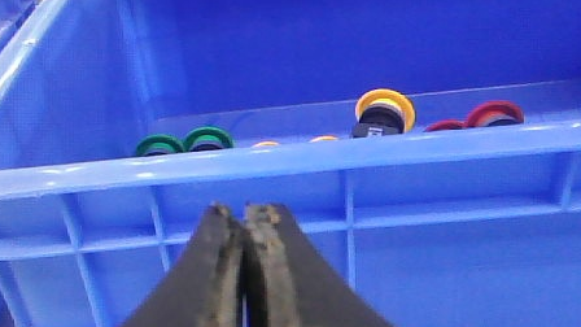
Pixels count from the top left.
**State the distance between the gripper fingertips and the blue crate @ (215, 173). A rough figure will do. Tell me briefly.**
Around 8 cm, I'd say.

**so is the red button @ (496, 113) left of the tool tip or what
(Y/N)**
N.

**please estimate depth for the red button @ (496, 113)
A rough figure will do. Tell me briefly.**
I'd say 40 cm.

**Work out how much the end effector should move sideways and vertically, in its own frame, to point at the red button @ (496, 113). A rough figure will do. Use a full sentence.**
It's 16 cm to the right and 7 cm down in the gripper's frame.

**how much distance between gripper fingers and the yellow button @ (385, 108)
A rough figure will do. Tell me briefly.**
The yellow button @ (385, 108) is 31 cm away.

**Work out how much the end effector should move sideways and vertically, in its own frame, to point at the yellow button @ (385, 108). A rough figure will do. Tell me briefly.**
Shift 10 cm to the right and 7 cm down.

